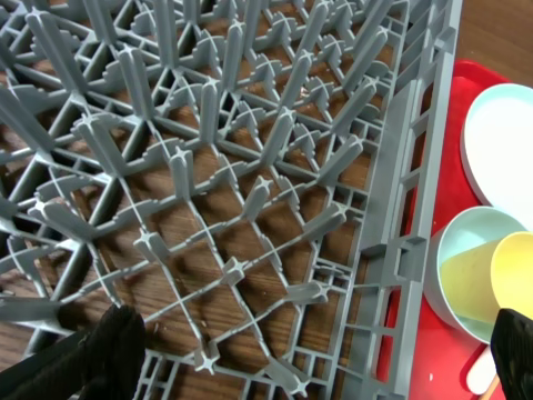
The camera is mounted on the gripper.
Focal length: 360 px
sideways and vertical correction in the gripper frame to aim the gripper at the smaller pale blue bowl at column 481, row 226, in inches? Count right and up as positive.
(6.2, -4.0)

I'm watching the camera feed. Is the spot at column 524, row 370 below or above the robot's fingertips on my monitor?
below

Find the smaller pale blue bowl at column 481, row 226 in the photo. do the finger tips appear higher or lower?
lower

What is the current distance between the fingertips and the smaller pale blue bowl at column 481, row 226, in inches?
11.6

